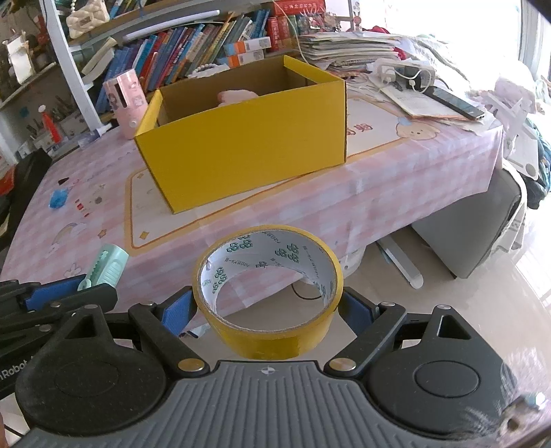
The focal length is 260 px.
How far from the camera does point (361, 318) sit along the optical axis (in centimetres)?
9.9

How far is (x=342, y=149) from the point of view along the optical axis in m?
0.32

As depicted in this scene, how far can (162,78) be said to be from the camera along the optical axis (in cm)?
68.4

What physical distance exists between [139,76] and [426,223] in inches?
49.65

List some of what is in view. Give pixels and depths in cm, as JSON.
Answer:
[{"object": "phone", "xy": [450, 99], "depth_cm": 42.4}, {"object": "grey stool", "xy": [464, 237], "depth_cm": 78.2}, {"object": "box", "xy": [248, 145], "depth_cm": 27.9}]

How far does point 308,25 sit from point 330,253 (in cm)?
89.5

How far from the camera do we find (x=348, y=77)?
58.5cm

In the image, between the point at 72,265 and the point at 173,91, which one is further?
the point at 173,91

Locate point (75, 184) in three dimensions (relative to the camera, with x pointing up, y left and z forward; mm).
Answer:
(102, 427, 457)

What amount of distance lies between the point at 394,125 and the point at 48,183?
0.84 meters

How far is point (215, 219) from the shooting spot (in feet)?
0.99

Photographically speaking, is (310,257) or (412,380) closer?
(412,380)

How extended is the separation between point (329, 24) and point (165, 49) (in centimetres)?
57.8

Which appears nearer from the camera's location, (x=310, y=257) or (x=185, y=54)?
(x=310, y=257)

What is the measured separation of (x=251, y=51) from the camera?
2.245 feet

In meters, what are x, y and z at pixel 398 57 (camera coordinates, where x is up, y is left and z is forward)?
(0.519, -0.397, 0.572)

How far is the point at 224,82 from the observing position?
40.0 cm

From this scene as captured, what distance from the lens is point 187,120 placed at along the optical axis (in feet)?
0.78
